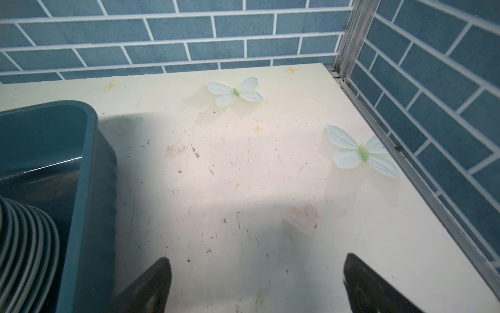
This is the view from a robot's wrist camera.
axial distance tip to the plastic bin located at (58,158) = 5.7 in.
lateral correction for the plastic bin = Left.
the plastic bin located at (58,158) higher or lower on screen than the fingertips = Higher.
